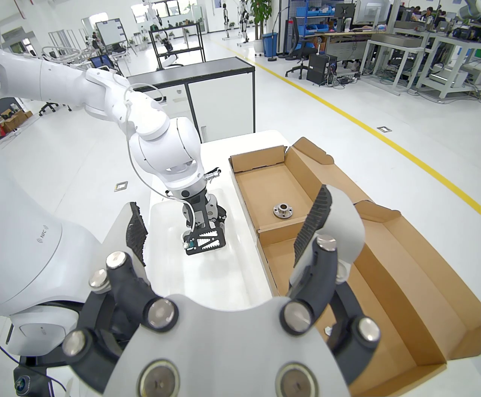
Q: Measured side to side, is the whiteboard located at [111, 29] larger than 0.4 meters? Return a boolean.
A: true
